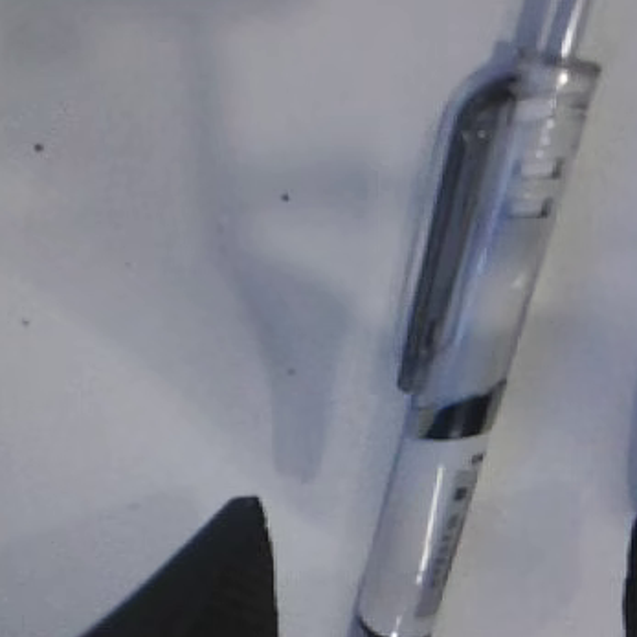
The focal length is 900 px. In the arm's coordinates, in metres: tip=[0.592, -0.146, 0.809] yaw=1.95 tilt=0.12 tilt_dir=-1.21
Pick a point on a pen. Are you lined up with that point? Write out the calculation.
Pen: at (476, 368)
Where the gripper would land: (445, 502)
Gap right in the image ≈ 0.004 m
Gap up in the image ≈ 0.019 m
Image right, in the arm's axes = (cos(yaw), sin(yaw)) = (cos(1.95), sin(1.95)) = (-0.370, 0.929)
Image up, in the arm's axes = (-sin(yaw), cos(yaw)) = (-0.929, -0.370)
Move = gap right · image right + gap up · image up = 0.004 · (-0.370, 0.929) + 0.019 · (-0.929, -0.370) = (-0.019, -0.003) m
Target = tip + move = (0.592, -0.146) + (-0.019, -0.003) = (0.573, -0.149) m
Distance to move = √((-0.019)² + (-0.003)²) = 0.019 m
Lined up (within 0.02 m)? 0.019 < 0.02, so yes
